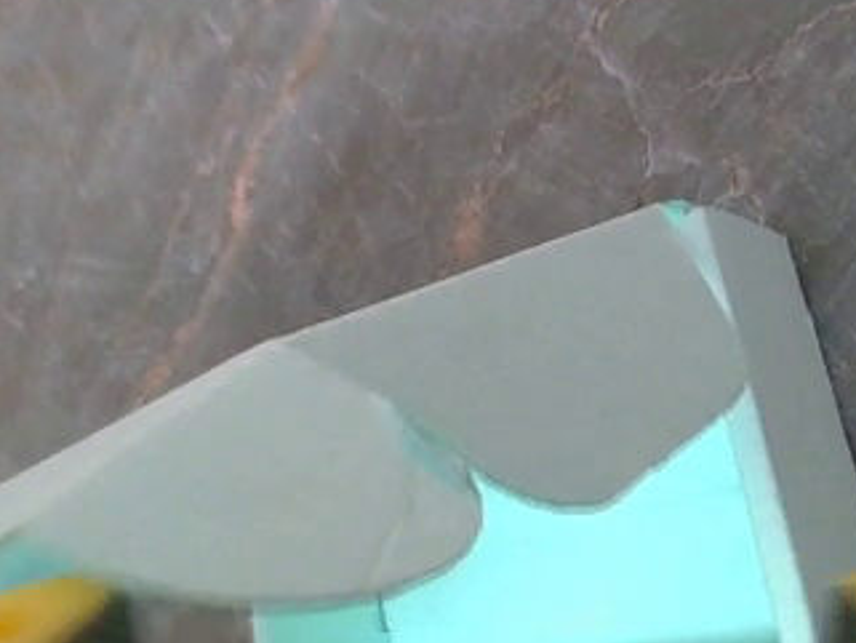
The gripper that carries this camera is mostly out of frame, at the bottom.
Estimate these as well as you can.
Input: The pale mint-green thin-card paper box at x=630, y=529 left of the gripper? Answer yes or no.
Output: no
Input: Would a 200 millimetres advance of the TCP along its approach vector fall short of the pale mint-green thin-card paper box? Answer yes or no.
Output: no
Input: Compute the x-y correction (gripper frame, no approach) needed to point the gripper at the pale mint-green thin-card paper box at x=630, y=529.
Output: 35 millimetres to the right and 96 millimetres down
